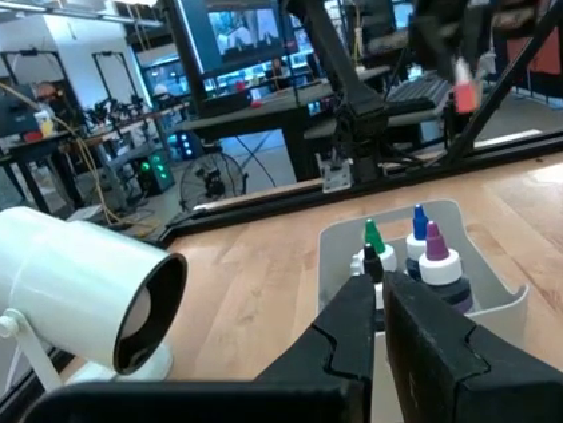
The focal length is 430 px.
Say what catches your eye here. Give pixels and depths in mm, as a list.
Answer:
- large white cylinder [78,291]: 360 mm

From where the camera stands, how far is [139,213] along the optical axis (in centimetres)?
417.7

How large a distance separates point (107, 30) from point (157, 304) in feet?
18.026

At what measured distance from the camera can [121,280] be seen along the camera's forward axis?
362 millimetres

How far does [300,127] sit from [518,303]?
0.989 m

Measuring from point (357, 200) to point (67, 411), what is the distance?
72.4 cm

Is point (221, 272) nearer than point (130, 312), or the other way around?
point (130, 312)

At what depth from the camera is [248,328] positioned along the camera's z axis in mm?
468

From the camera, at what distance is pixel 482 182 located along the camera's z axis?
2.158 ft

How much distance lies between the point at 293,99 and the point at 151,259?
95.3 cm

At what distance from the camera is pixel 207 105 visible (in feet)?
4.411

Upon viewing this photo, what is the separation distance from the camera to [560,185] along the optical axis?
0.565 m

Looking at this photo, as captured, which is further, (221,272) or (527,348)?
(221,272)

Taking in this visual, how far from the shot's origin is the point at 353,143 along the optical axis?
72.5 centimetres

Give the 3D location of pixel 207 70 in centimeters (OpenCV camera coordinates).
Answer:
(-21.2, -41.6, 130.6)

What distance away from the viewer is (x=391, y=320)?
95mm

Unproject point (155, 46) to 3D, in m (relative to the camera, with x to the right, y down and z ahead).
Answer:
(-1.396, -1.861, 5.050)

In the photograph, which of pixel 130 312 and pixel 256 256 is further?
pixel 256 256
